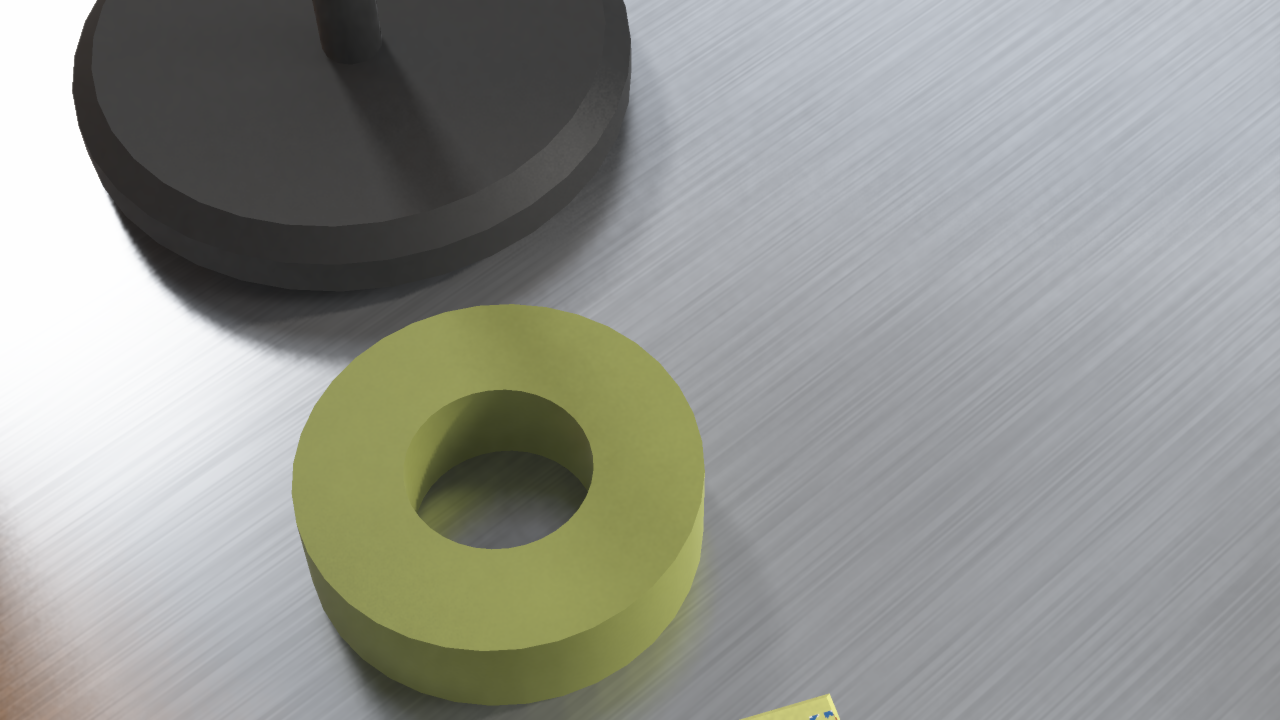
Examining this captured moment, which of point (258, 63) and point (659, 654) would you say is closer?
point (659, 654)

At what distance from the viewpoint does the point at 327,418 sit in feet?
1.149

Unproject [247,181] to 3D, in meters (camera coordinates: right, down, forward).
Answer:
(-0.074, -0.033, 0.384)

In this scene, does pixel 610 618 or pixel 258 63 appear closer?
pixel 610 618

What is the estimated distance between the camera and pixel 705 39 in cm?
42.9

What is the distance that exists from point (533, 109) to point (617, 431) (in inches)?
3.05

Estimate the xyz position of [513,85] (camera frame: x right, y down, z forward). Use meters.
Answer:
(-0.025, -0.053, 0.397)

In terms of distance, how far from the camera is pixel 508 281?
15.42 inches

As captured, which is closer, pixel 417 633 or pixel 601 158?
pixel 417 633

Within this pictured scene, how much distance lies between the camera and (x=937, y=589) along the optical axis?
351 mm

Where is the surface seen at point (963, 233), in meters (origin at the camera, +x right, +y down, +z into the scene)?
(0.063, -0.025, 0.397)

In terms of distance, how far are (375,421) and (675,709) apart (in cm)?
7.1

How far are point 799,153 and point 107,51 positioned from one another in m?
0.139

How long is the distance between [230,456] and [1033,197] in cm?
16.3

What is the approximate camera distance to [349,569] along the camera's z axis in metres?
0.332

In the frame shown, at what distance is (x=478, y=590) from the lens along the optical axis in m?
0.330

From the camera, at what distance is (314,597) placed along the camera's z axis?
0.351 meters

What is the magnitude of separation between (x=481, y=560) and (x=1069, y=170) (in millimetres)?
151

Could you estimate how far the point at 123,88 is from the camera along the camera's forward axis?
0.398 metres

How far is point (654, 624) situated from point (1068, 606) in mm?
71

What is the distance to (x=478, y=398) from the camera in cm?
35.4
